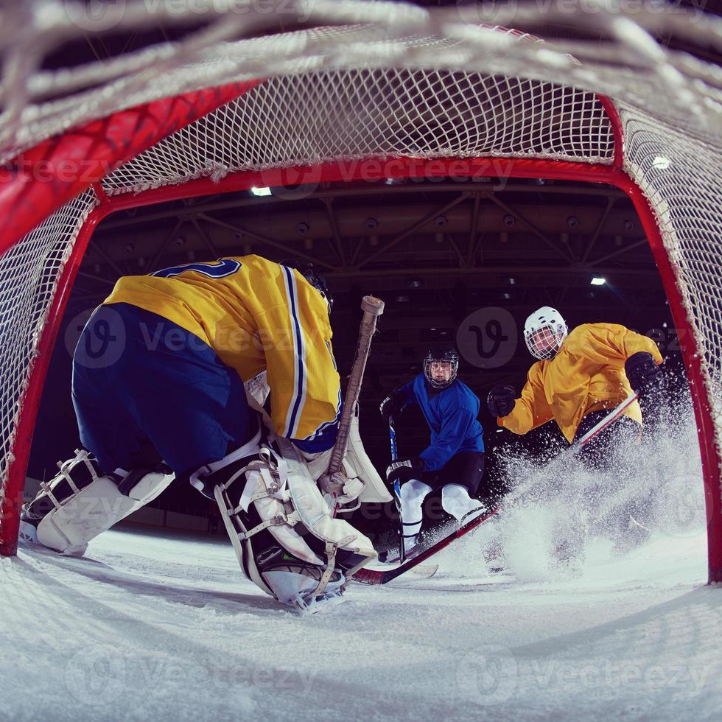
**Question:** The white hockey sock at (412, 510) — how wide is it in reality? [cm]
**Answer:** About 13.9cm.

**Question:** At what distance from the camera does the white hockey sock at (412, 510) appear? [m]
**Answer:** About 4.808m.

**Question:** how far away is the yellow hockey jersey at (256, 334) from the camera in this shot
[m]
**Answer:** About 2.347m.

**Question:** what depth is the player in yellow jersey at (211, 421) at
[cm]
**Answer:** About 219.1cm.

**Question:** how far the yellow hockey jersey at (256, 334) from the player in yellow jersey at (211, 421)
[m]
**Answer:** About 0.336m.

